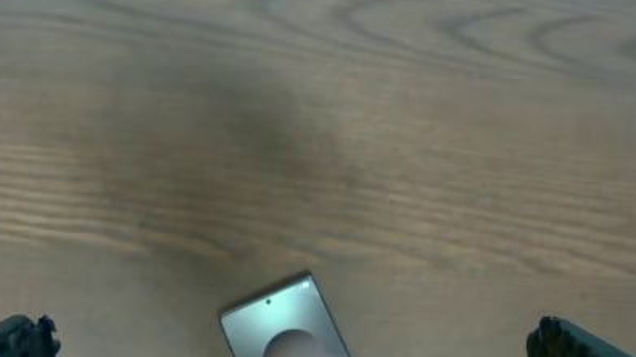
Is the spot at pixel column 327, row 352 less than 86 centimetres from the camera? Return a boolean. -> True
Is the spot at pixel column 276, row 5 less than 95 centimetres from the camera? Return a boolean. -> True
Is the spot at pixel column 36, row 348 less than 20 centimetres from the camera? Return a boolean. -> True
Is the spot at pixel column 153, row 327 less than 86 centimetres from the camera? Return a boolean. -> True
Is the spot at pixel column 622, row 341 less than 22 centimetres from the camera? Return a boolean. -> False
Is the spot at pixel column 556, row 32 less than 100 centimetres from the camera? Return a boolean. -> True
